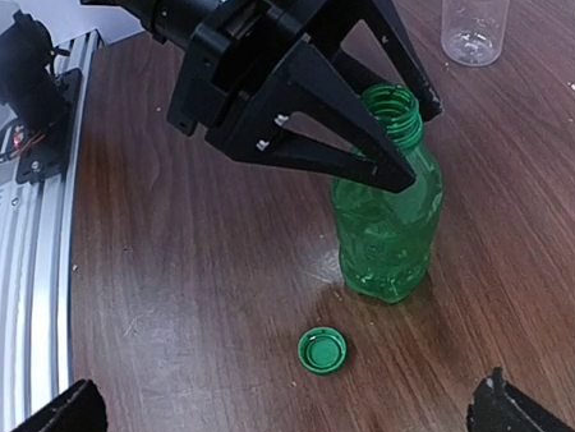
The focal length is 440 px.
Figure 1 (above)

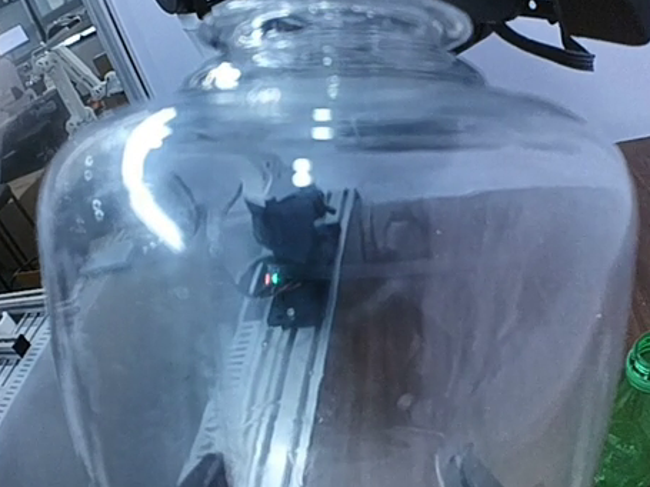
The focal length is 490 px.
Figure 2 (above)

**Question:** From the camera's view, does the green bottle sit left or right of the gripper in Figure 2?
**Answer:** right

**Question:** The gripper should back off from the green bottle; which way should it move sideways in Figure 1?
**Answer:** left

